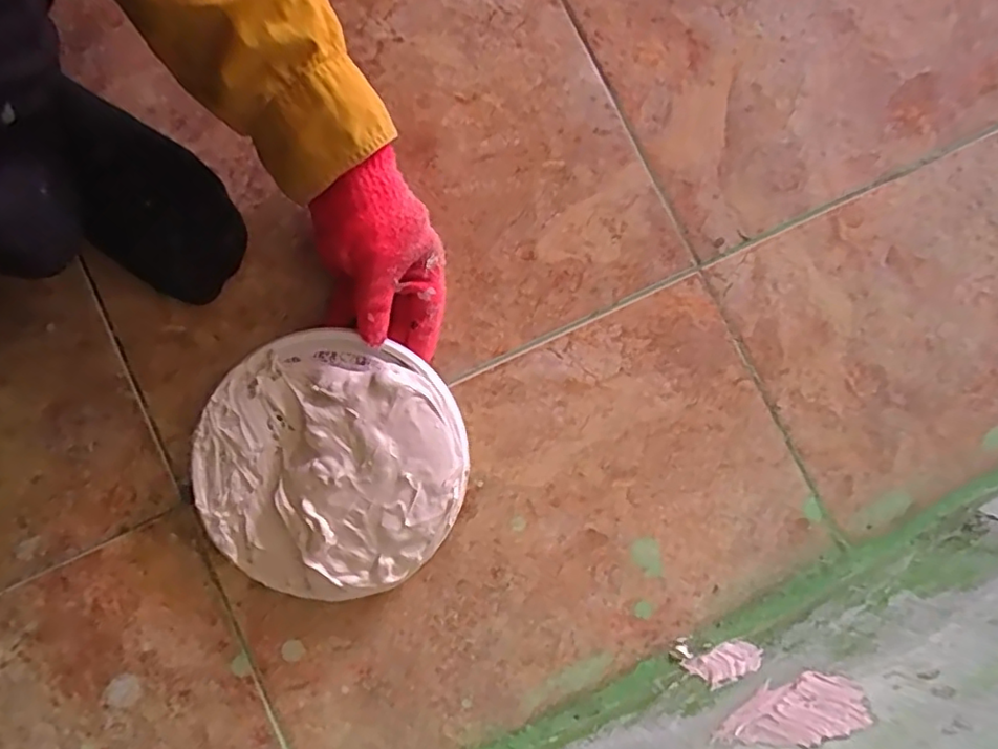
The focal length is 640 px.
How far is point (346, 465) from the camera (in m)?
0.40
